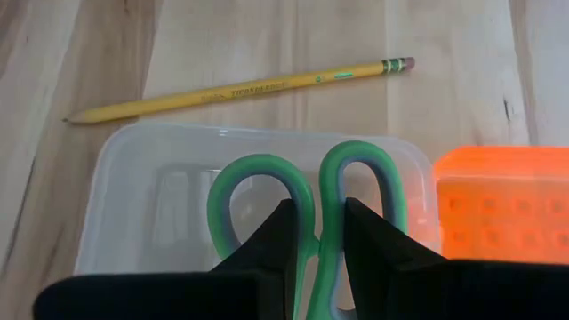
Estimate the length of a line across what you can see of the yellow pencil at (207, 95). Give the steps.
Physical size: about 19.2 cm
Edge pixels: (64, 120), (413, 61)
Size in the image = sqrt((413 - 64)^2 + (120 - 61)^2) = 354 px
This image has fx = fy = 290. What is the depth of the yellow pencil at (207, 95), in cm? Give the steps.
Depth = focal length * physical size / size in the image = 290 * 19.2 / 354 = 15.7 cm
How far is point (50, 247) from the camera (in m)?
0.127
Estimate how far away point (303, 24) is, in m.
0.173
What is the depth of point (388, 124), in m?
0.163
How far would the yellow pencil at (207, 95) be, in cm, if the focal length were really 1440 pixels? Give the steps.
Depth = focal length * physical size / size in the image = 1440 * 19.2 / 354 = 78.1 cm
